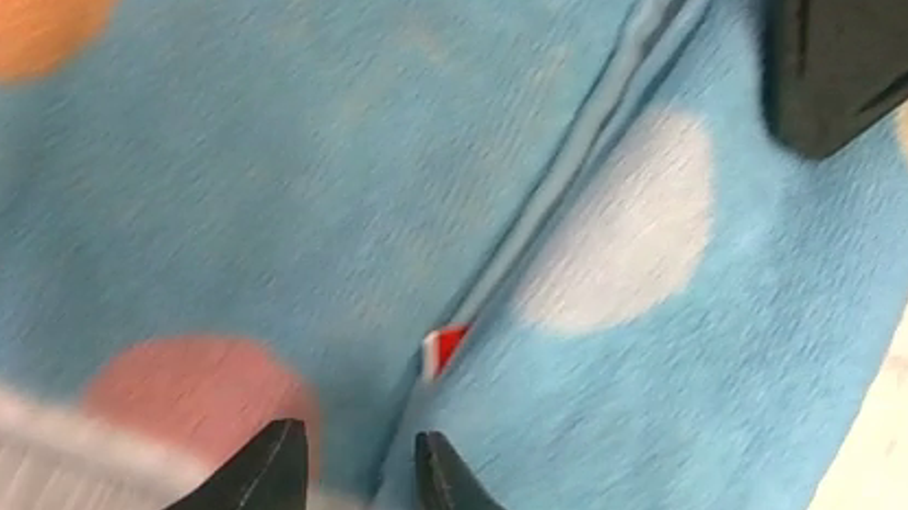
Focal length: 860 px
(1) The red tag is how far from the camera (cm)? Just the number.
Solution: 17
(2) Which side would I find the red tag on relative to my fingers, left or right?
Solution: right
